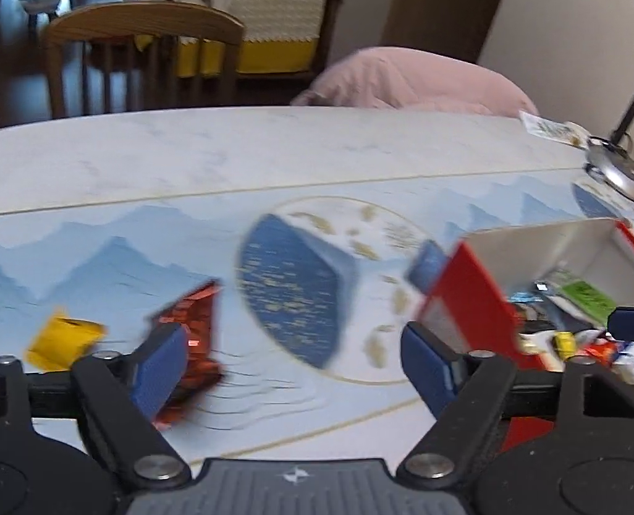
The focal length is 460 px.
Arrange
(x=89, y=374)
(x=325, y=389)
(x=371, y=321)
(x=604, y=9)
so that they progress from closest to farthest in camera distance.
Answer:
1. (x=89, y=374)
2. (x=325, y=389)
3. (x=371, y=321)
4. (x=604, y=9)

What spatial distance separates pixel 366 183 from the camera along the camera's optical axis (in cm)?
58.8

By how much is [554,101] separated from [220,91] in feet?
2.94

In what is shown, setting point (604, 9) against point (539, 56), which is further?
point (539, 56)

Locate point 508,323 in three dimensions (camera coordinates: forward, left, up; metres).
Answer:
(0.332, -0.146, -0.052)

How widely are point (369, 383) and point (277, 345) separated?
0.09 metres

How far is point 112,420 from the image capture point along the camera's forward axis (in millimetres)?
73

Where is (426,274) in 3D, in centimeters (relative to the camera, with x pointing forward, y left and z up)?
(49.7, -11.9, -2.0)

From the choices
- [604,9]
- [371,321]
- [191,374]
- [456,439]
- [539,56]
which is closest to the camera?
[456,439]

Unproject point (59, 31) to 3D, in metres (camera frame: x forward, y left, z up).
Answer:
(0.749, 0.520, 0.449)

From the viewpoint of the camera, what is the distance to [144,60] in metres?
1.98

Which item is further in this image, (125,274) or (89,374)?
(125,274)

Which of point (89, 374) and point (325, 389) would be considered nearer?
point (89, 374)

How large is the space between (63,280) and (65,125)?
26.9 centimetres

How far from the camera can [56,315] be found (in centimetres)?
33.2

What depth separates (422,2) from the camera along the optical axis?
2194 mm

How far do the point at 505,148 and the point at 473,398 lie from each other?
0.79 meters

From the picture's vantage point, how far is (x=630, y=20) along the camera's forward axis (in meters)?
0.83

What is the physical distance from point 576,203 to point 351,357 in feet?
1.77

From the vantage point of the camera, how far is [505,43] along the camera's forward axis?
123.1cm

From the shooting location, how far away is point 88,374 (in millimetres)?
87

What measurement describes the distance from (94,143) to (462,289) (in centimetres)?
45.7

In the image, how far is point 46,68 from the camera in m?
0.80
